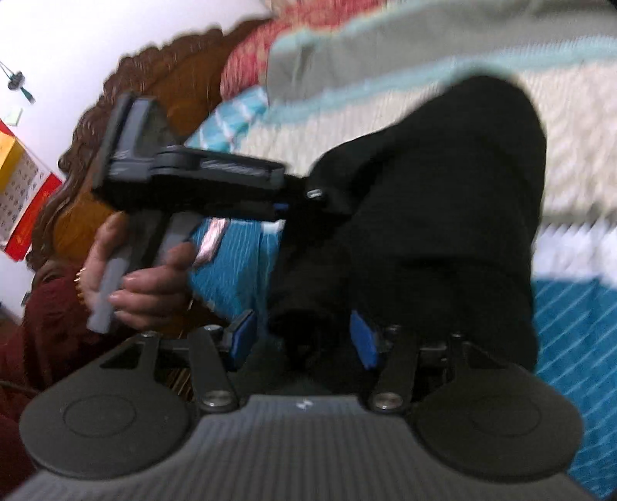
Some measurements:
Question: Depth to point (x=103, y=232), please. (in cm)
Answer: Roughly 17.5cm.

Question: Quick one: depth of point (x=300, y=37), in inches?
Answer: Roughly 29.7in.

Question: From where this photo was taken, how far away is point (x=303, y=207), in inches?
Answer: Roughly 7.3in.

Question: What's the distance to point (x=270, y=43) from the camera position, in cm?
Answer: Roughly 83.4cm.

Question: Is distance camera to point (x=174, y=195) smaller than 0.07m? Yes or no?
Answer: No.

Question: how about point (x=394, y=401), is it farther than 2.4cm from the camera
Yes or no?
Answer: Yes.

